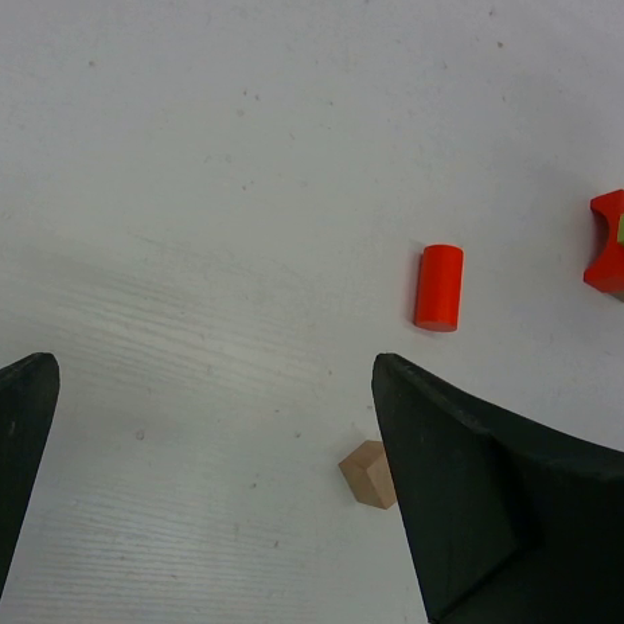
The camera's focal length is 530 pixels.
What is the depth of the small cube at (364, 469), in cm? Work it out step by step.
Real size ≈ 3.1 cm
Opposite edges: (359, 447), (373, 506)
Size in the image = √((373 - 359)² + (506 - 447)²) = 61 px
Depth = focal length · real size / size in the image = 530 · 3.1 / 61 = 26.9 cm
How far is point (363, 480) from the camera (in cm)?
26.8
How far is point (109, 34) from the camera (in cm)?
27.2
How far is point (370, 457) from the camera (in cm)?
27.1
